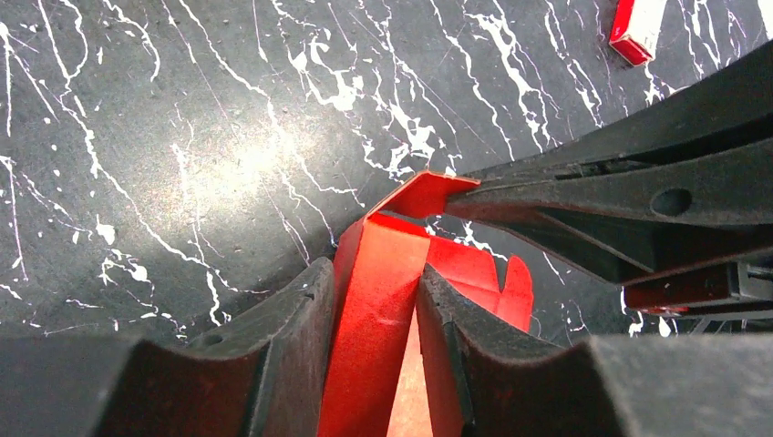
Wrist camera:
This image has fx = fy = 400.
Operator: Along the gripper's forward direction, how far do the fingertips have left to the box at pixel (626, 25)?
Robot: I'd say 9.6 in.
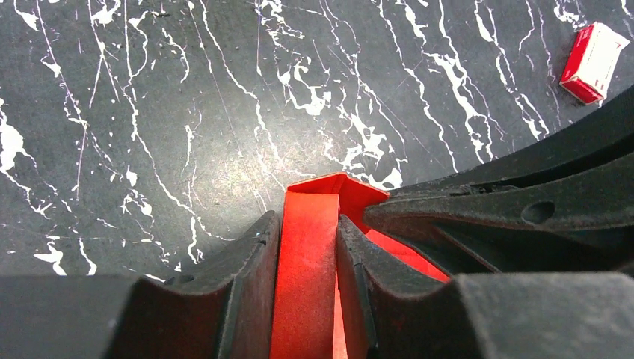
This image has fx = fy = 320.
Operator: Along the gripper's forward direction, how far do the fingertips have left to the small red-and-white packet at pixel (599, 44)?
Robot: I'd say 8.5 in.
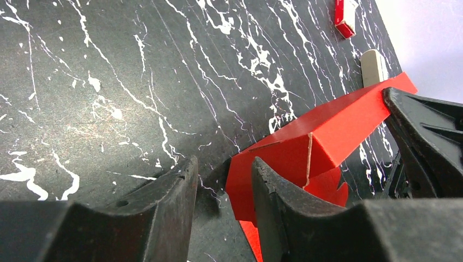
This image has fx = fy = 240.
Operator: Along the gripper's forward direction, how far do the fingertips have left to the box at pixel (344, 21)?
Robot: I'd say 11.6 in.
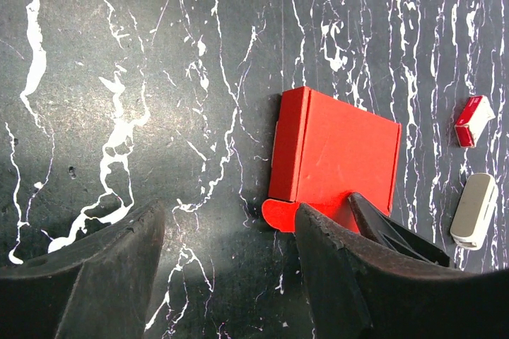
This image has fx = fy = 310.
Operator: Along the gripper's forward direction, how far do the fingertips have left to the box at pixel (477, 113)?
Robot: I'd say 9.5 in.
